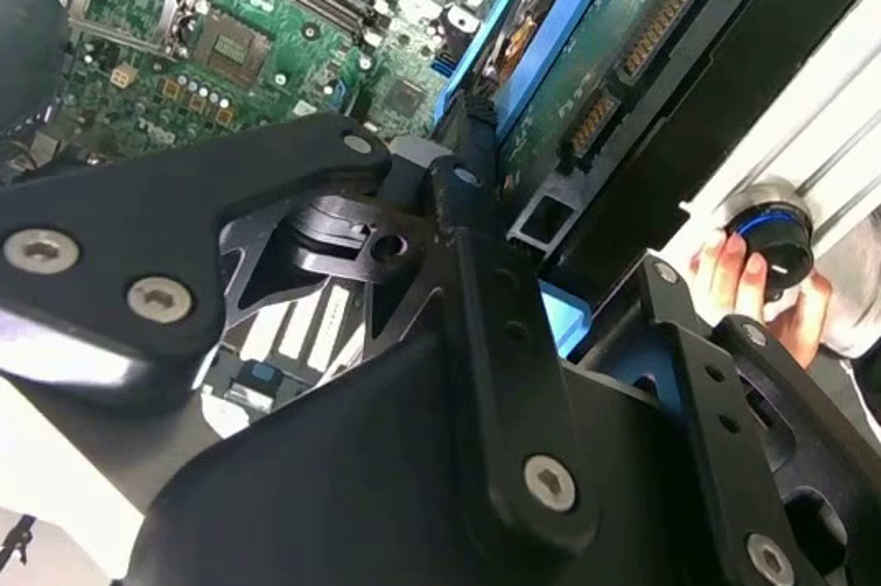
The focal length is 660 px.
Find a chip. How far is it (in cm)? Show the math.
Location: (234, 50)
Edges: (202, 35), (262, 65)
Size in the image = √((262 - 202)² + (65 - 35)²) = 67 px
Actual size ≈ 4.1 cm
Distance = focal length · actual size / size in the image = 660 · 4.1 / 67 = 40.4 cm
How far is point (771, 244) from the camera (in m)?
0.447
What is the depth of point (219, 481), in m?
0.057
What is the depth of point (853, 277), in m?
0.773
